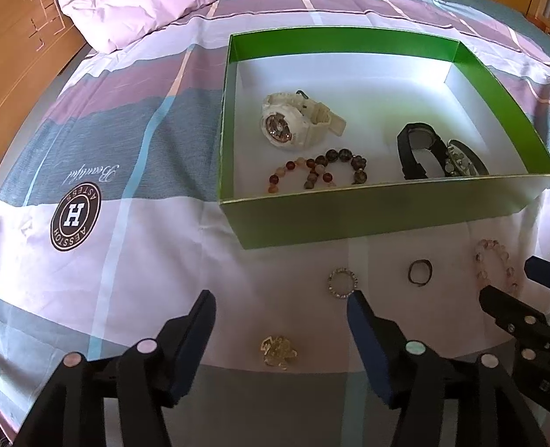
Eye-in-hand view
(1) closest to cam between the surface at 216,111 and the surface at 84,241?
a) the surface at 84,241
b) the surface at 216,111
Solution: a
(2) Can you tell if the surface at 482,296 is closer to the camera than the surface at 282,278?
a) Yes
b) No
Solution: a
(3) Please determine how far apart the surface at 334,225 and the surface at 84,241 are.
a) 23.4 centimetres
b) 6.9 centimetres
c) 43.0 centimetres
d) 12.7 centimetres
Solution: a
